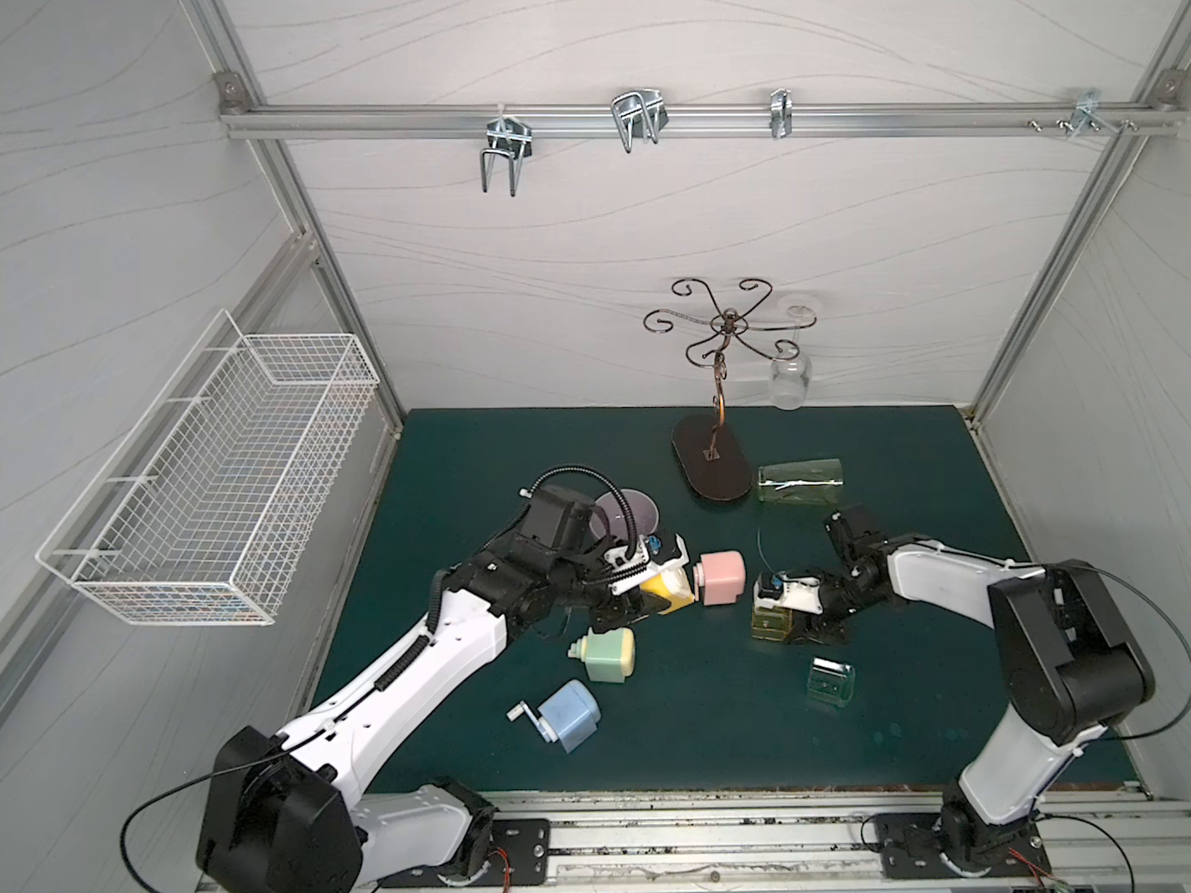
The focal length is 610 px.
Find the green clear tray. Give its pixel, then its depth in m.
(830, 680), 0.891 m
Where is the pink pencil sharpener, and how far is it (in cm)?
(722, 576), 91.4 cm
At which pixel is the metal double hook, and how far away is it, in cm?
(509, 136), 80.1 cm
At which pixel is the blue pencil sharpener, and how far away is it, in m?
(570, 715), 0.782 m
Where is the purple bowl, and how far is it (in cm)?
(607, 510), 101.4 cm
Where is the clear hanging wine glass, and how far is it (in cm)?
(787, 373), 99.8 cm
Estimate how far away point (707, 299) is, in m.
0.963
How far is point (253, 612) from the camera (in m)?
0.592
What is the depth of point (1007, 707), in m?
0.556
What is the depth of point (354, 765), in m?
0.424
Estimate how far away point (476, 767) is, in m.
0.822
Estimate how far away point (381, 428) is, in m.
1.240
